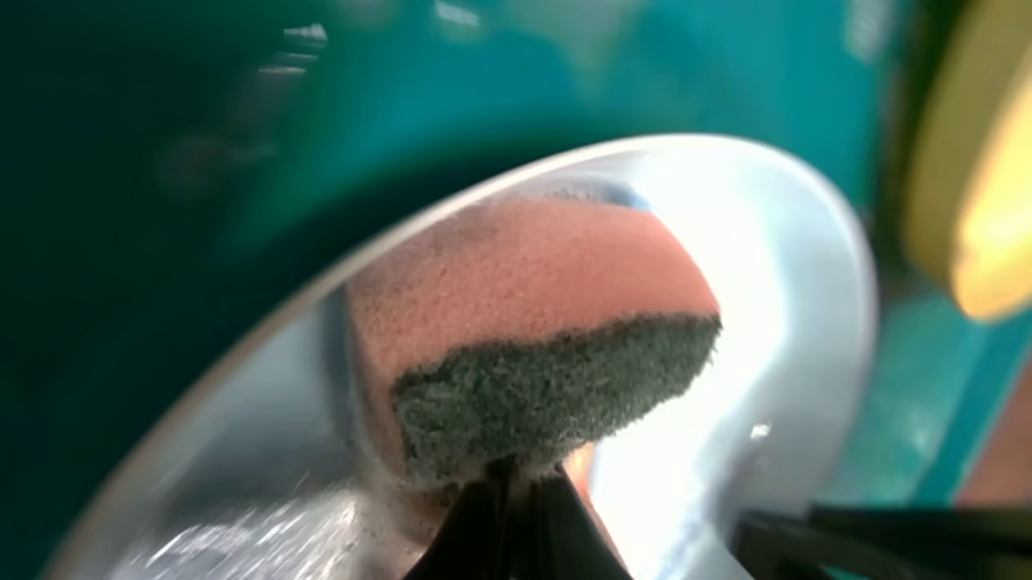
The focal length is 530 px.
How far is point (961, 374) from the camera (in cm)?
26.6
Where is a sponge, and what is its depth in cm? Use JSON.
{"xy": [532, 348], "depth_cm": 8.7}
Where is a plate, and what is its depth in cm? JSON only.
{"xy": [781, 323], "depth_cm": 15.0}
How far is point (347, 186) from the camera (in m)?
0.079
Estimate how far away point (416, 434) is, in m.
0.084
